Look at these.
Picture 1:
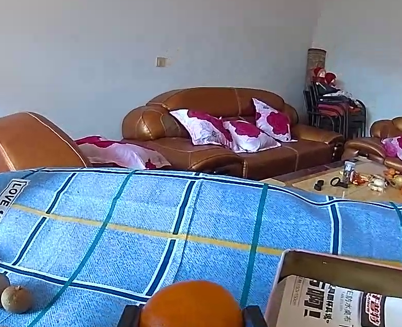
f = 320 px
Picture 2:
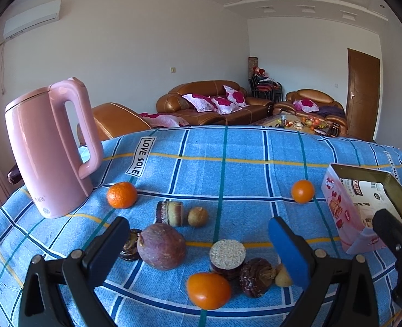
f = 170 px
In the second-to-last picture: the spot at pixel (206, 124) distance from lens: 2.3 m
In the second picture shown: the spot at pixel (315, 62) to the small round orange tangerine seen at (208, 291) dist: 4.5 m
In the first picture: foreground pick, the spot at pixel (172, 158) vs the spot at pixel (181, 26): the spot at pixel (172, 158)
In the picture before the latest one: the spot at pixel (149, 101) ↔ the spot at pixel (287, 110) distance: 1.6 m
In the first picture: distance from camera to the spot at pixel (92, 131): 2.4 m
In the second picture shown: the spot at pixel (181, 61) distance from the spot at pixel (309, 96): 2.7 m
